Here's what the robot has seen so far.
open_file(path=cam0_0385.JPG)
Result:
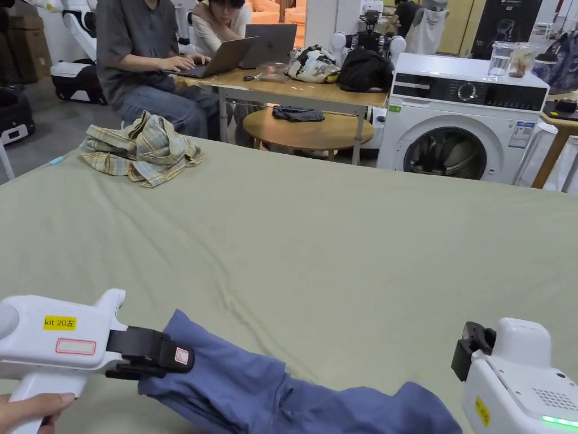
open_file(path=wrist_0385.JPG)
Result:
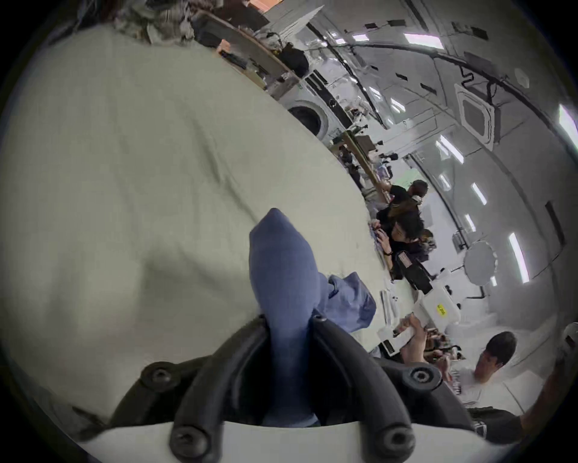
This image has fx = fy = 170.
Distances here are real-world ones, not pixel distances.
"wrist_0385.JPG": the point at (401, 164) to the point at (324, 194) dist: 289.8 inches
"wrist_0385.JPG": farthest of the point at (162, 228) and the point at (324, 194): the point at (324, 194)
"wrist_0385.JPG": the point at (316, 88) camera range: 38.1 inches
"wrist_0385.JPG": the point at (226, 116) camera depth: 13.8 inches
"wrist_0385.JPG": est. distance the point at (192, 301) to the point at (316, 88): 56.3 inches
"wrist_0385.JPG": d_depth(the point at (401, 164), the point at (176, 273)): 221.5 inches
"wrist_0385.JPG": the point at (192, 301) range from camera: 6.4 inches
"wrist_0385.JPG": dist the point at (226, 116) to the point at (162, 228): 13.6 inches
